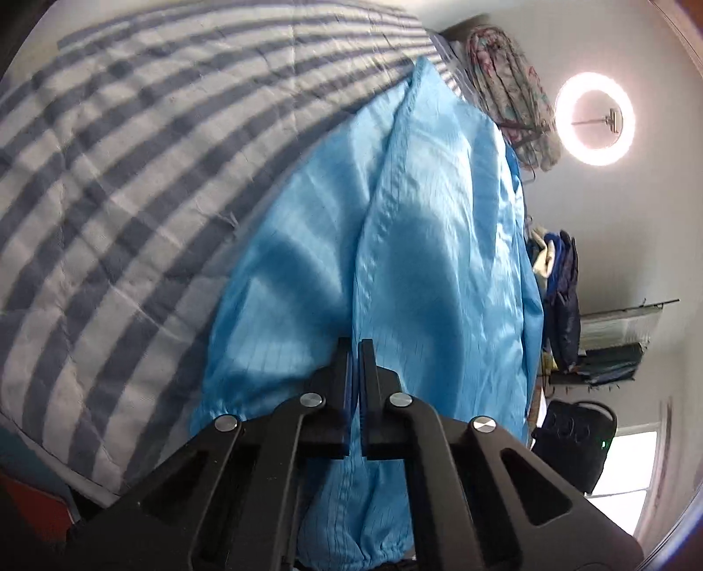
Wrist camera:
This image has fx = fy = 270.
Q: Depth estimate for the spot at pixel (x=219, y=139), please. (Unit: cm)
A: 9.6
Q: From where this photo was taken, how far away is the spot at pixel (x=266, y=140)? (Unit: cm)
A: 11.4
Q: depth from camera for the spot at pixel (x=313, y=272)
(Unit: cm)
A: 11.8
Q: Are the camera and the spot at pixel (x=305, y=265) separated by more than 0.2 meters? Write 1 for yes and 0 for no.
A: 0
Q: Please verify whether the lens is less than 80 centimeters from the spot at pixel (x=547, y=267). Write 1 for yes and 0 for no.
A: 1
